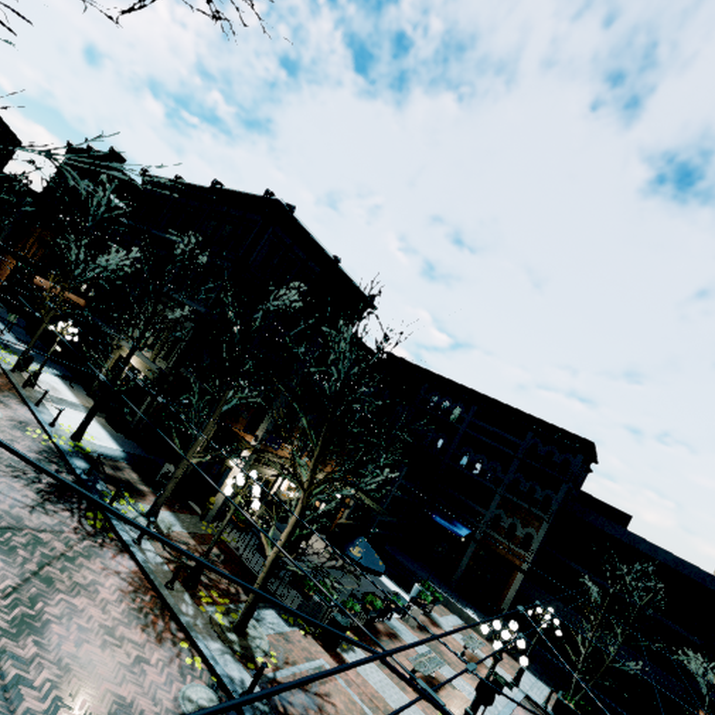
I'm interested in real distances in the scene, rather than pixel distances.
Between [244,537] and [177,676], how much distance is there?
354 inches

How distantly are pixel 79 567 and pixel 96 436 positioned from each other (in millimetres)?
10021

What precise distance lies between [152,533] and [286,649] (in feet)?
43.2

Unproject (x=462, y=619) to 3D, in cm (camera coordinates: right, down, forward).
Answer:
(565, 1440, 2575)

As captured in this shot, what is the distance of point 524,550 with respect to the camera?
2796 cm

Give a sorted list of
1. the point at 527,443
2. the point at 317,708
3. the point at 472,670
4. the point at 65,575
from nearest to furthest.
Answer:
the point at 472,670, the point at 65,575, the point at 317,708, the point at 527,443

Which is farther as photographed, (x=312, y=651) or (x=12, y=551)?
(x=312, y=651)

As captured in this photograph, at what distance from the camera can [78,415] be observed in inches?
827

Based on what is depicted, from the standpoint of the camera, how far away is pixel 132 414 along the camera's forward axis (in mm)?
22599

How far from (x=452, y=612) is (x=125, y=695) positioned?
21.5 m

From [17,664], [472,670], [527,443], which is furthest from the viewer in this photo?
[527,443]

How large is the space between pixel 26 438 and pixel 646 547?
31.6 m

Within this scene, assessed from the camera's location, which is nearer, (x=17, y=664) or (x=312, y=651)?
(x=17, y=664)

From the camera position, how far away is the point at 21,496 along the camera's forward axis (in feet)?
41.0

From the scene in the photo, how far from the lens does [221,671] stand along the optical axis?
10.5 meters

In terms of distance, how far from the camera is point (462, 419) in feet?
106

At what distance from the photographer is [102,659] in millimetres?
8969

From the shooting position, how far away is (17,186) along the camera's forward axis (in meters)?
36.9

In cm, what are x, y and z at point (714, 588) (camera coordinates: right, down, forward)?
(1858, 1209, 2532)

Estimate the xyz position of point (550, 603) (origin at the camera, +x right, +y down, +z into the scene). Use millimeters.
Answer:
(11273, 14583, 28032)

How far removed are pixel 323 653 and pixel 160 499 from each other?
722cm

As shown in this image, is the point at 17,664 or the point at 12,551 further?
the point at 12,551

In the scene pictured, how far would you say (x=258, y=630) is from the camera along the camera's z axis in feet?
42.4
